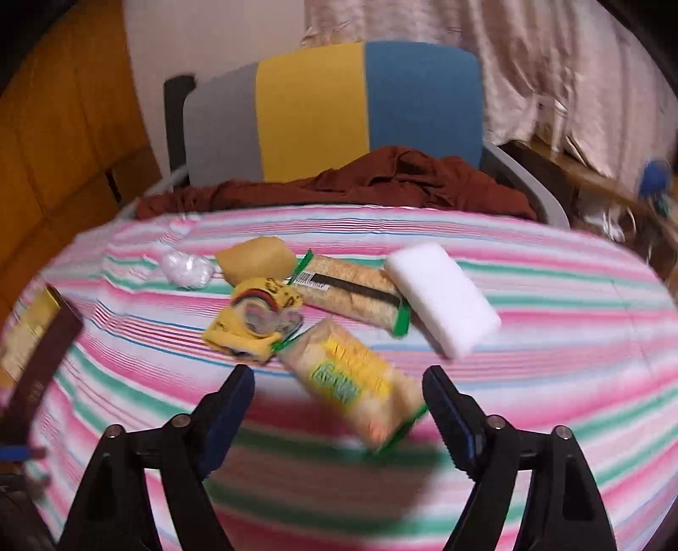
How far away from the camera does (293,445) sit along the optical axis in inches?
5.63

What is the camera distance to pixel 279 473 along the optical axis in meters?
0.13

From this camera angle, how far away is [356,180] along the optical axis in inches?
17.14

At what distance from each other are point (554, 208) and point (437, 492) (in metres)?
0.53

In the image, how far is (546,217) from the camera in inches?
13.91

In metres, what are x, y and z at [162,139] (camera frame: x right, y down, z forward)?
(-0.997, -0.897, 1.032)

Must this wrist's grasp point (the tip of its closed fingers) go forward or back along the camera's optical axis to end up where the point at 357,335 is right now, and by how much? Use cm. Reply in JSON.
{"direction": "forward", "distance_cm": 6.9}

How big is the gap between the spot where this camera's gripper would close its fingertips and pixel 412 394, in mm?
45

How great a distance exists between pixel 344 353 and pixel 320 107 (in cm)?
81.5

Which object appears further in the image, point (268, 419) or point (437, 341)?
point (437, 341)

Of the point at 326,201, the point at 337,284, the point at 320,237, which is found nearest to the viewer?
the point at 337,284

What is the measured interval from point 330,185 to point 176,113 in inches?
39.89

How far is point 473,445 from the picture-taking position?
0.204 ft

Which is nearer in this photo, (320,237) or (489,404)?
(489,404)

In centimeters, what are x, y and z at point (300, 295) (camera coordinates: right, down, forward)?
(-3.1, -0.2, 21.8)

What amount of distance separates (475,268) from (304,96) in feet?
2.56

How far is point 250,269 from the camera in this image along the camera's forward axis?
22.1 cm

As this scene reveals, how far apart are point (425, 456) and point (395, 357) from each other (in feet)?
0.24

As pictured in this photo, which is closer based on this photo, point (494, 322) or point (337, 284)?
point (494, 322)

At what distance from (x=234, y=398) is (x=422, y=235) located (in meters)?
0.26

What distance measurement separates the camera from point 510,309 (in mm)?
197

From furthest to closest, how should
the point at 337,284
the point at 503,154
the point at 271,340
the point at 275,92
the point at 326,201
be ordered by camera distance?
the point at 275,92, the point at 503,154, the point at 326,201, the point at 337,284, the point at 271,340

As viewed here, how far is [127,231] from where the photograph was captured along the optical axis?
0.41 metres

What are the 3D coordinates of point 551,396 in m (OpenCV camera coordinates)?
(0.159, 0.074, 0.135)

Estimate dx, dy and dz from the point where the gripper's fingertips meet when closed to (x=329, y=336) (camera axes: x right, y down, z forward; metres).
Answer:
(-0.007, -0.012, 0.032)

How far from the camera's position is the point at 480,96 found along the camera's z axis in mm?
549

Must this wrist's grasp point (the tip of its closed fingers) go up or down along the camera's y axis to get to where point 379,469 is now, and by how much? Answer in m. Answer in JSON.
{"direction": "down", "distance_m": 0.064}
